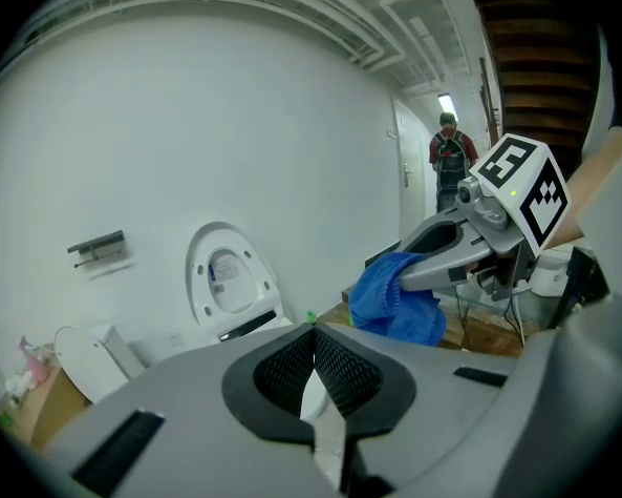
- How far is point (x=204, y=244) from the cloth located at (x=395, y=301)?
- Around 809 millimeters.
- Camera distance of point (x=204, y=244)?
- It's roughly 685 millimeters from the lens.
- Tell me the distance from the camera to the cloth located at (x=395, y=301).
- About 150 millimeters.
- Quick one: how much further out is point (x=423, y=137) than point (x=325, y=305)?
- Point (x=423, y=137) is farther by 864 millimeters.
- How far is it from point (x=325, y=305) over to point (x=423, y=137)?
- Approximately 3398 millimeters.
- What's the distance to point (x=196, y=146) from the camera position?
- Roughly 622 millimeters.
